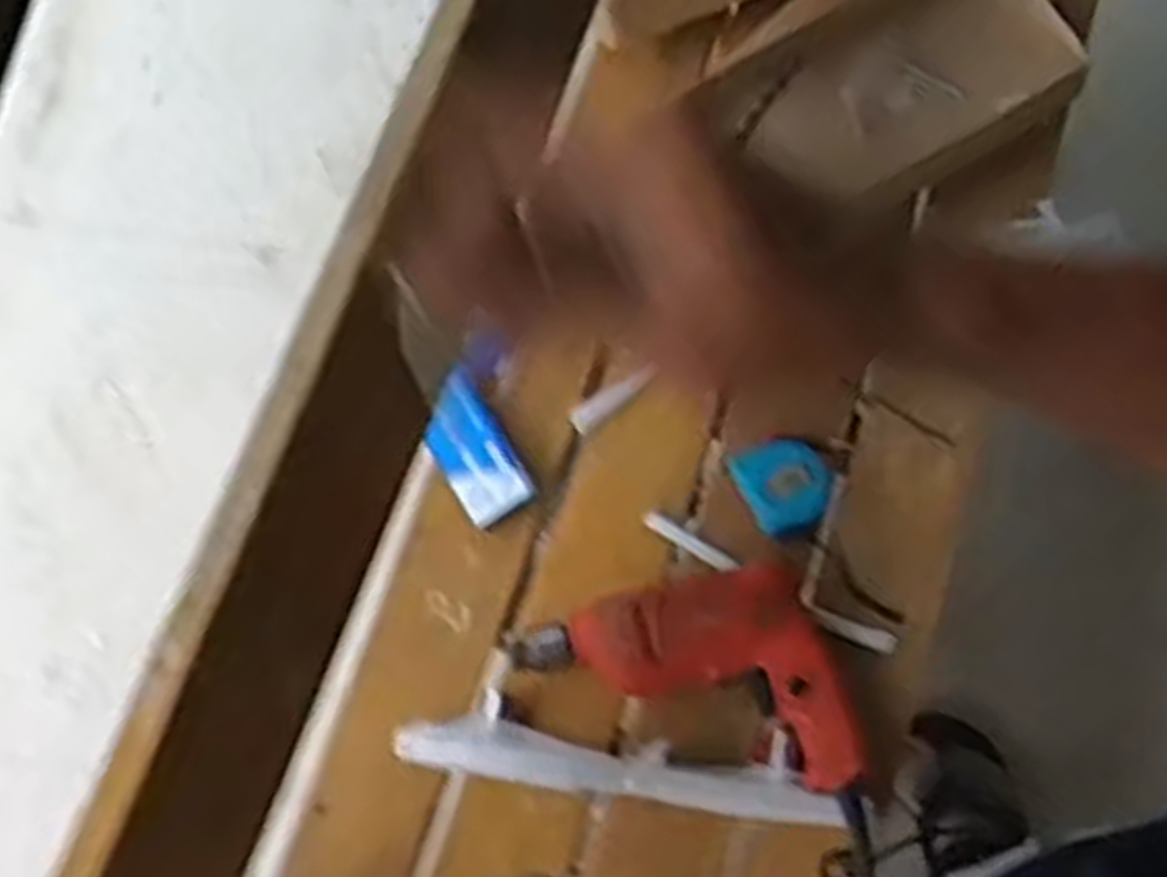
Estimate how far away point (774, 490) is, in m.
1.02
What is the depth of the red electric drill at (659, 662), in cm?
99.7
